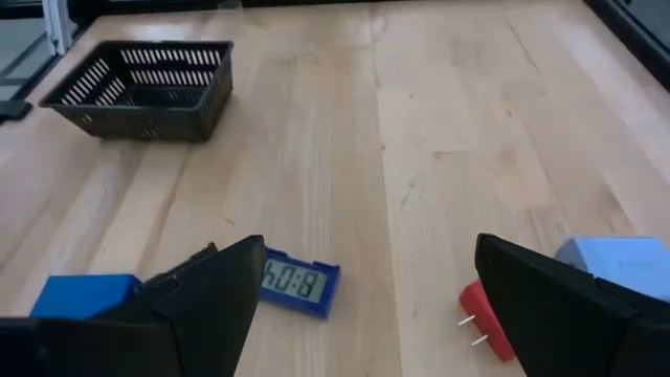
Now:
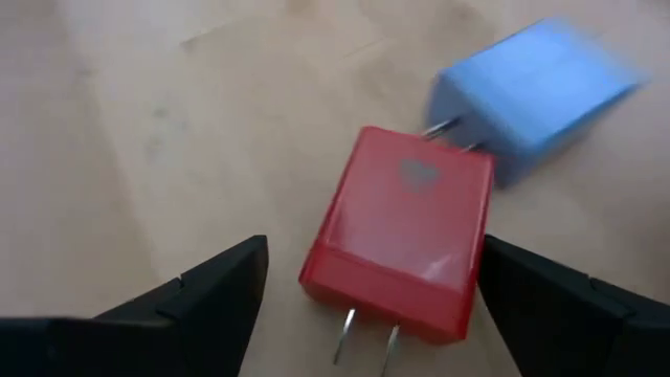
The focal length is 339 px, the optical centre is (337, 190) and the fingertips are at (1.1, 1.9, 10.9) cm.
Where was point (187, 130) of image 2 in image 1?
[422, 201]
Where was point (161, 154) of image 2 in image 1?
[407, 207]
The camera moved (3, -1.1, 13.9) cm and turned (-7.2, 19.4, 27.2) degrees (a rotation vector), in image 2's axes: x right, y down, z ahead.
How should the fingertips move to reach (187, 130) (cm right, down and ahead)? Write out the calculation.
Match in image 1: (422, 201)
Lens distortion: small
Without the rotation = (422, 201) rotated by (7.2, -19.4, -27.2) degrees = (295, 147)
Parallax in x = 295 - 187 = 108 px
Pixels from centre = 295 - 337 = -42 px
Depth = (focal length * move right - pixels from centre * move ahead) / parallax = (339 * 3 - (-42) * 13.9) / 108 = (1017 - (-583.8)) / 108 = 1600.8 / 108 = 14.8 cm
Right of the camera = (x - centre x) * depth / focal length = (187 - 337) * 14.8 / 339 = -6.5 cm
Down from the camera = (y - centre y) * depth / focal length = (130 - 190) * 14.8 / 339 = -2.6 cm
From the fingertips = (right, down, depth) - fingertips = (-6.5, -2.6, 14.8) - (1.1, 1.9, 10.9) = (-7.6, -4.5, 3.9) cm
Between the fingers? no
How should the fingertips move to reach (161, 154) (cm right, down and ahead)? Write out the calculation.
Match in image 1: (407, 207)
Lens distortion: small
Without the rotation = (407, 207) rotated by (7.2, -19.4, -27.2) degrees = (285, 159)
Parallax in x = 285 - 161 = 124 px
Pixels from centre = 285 - 337 = -52 px
Depth = (focal length * move right - pixels from centre * move ahead) / parallax = (339 * 3 - (-52) * 13.9) / 124 = (1017 - (-722.8)) / 124 = 1739.8 / 124 = 14.0 cm
Right of the camera = (x - centre x) * depth / focal length = (161 - 337) * 14.0 / 339 = -7.3 cm
Down from the camera = (y - centre y) * depth / focal length = (154 - 190) * 14.0 / 339 = -1.5 cm
From the fingertips = (right, down, depth) - fingertips = (-7.3, -1.5, 14.0) - (1.1, 1.9, 10.9) = (-8.4, -3.4, 3.1) cm
Between the fingers? no
